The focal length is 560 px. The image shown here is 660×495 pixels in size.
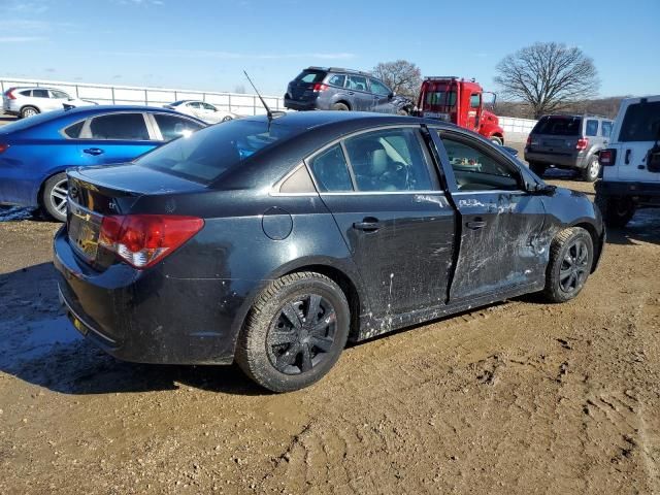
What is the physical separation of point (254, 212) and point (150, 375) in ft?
4.19

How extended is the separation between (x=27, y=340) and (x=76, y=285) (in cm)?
112

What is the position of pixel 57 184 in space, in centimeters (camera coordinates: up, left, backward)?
(78, 337, -688)

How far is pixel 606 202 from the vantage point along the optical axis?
8258 millimetres

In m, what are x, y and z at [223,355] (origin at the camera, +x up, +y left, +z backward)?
(-0.57, 0.57, -2.96)

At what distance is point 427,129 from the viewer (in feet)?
12.6

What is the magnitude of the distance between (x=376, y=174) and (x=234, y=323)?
134 centimetres

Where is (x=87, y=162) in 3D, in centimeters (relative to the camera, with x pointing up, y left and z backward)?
(106, 302, -692)

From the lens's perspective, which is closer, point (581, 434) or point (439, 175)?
point (581, 434)

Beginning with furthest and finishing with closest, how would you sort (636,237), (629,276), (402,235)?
(636,237) > (629,276) > (402,235)

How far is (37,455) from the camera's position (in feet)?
8.54

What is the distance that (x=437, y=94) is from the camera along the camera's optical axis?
19.1 meters

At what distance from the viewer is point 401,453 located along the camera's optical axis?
8.89ft

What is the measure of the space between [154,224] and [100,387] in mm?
1165

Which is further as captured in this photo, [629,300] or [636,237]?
[636,237]

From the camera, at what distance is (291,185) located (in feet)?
10.3

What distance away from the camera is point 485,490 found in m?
2.48

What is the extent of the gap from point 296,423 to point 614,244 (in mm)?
6164

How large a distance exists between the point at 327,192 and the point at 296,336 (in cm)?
86

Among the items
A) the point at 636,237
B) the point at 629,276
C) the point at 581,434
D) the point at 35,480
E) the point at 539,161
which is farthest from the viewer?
the point at 539,161

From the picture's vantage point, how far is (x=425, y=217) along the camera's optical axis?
3619 millimetres

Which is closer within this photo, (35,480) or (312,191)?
(35,480)

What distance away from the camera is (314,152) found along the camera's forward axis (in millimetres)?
3289
